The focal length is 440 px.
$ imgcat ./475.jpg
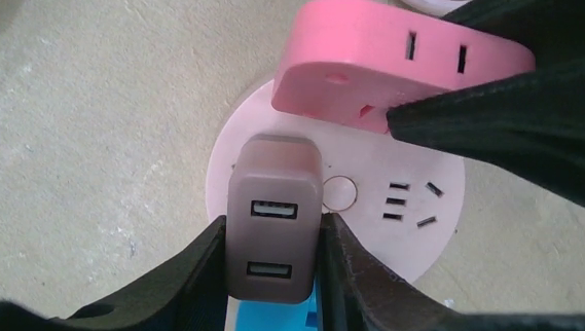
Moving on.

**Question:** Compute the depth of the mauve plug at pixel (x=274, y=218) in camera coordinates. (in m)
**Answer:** 0.120 m

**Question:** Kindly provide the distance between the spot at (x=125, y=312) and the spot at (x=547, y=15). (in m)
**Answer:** 0.099 m

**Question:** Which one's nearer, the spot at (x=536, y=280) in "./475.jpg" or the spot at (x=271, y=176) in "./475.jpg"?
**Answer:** the spot at (x=271, y=176) in "./475.jpg"

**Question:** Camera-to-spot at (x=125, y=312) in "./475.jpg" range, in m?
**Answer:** 0.073 m

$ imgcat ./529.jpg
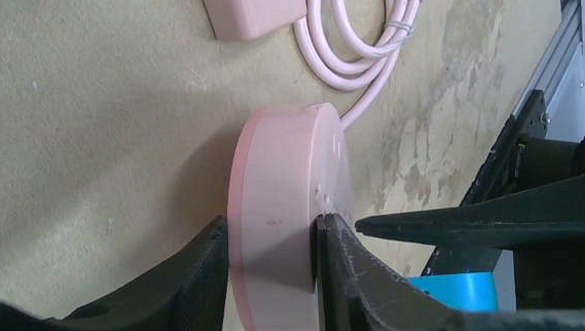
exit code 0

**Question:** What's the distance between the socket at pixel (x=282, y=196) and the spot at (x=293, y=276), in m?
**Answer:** 0.027 m

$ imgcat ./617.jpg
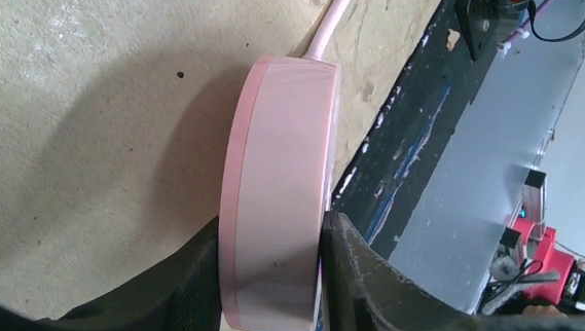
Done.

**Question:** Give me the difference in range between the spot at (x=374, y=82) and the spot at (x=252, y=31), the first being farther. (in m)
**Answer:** 0.088 m

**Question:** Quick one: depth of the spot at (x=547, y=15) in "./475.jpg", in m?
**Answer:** 0.089 m

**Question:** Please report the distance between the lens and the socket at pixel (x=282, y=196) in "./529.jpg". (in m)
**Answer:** 0.145 m

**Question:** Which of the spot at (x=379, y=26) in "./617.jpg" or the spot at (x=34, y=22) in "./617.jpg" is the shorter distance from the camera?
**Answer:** the spot at (x=34, y=22) in "./617.jpg"

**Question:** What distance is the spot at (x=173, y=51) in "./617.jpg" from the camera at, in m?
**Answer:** 0.154 m

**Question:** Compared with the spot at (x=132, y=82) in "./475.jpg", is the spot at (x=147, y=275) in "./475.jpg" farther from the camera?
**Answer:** no

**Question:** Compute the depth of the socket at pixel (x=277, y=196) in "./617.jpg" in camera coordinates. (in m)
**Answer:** 0.119 m

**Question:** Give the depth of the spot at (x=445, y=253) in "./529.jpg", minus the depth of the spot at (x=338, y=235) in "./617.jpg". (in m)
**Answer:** 0.282 m

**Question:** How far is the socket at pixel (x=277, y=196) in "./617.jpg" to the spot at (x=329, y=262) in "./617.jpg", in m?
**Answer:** 0.025 m

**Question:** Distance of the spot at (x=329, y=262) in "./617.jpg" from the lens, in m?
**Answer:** 0.126 m

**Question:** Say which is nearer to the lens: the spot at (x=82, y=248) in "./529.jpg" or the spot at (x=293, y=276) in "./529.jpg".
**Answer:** the spot at (x=293, y=276) in "./529.jpg"

